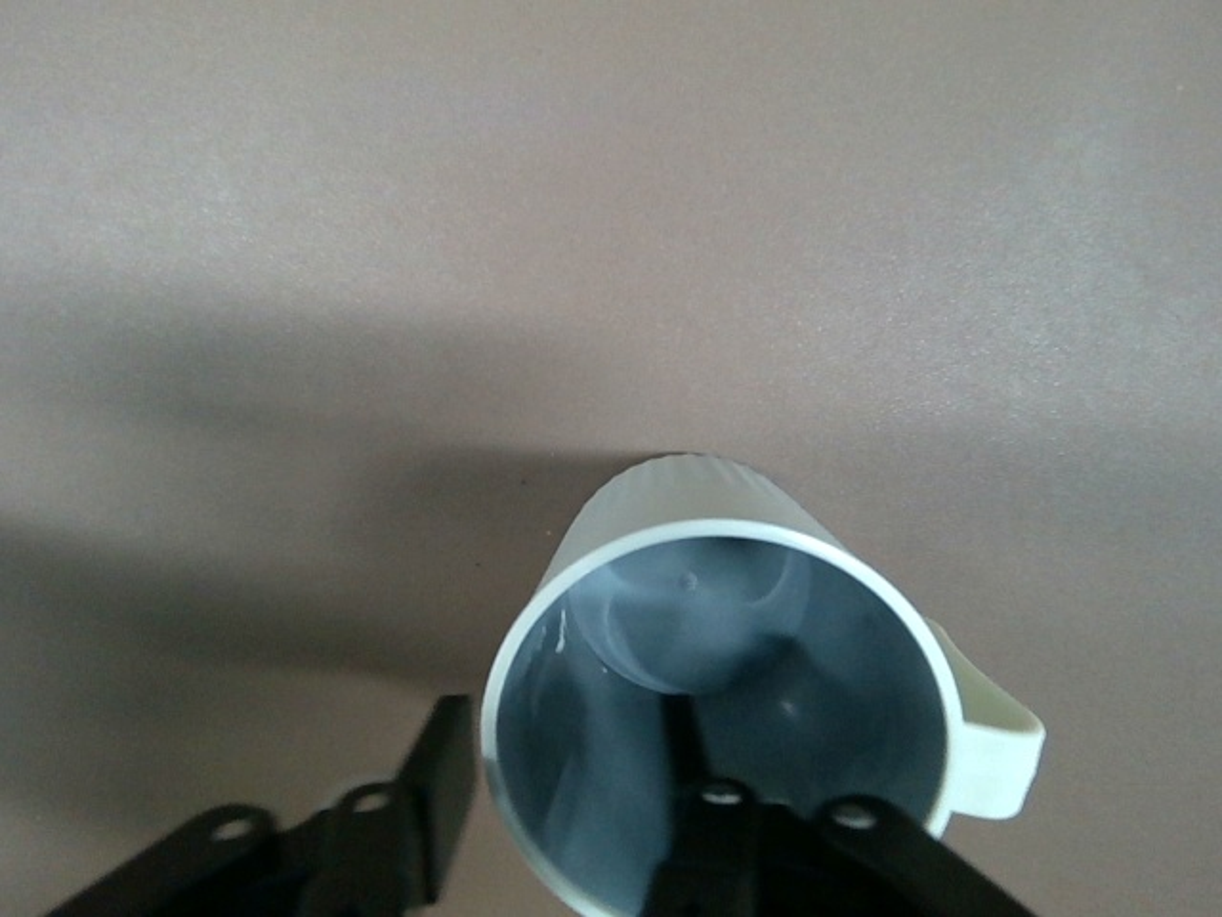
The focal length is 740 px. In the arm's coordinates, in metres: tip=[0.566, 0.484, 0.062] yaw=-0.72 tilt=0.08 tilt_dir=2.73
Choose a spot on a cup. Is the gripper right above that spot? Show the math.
Cup: at (716, 669)
Where the gripper would land: (567, 730)
Gap right in the picture ≈ 0.037 m
Gap up in the picture ≈ -0.009 m, ignoring height (the point only appears above the landing spot because of the viewpoint)
Picture right, in the arm's axes = (cos(yaw), sin(yaw)) = (cos(-0.72), sin(-0.72)) = (0.752, -0.659)
Picture up, in the arm's axes = (-sin(yaw), cos(yaw)) = (0.659, 0.752)
Move = gap right × picture right + gap up × picture up = 0.037 × (0.752, -0.659) + (-0.009) × (0.659, 0.752) = (0.022, -0.031) m
Goal = tip + move = (0.566, 0.484) + (0.022, -0.031) = (0.588, 0.453) m
Length of the move = √(0.022² + (-0.031)²) = 0.038 m
Lined up (within 0.02 m)? 0.038 ≥ 0.02, so no
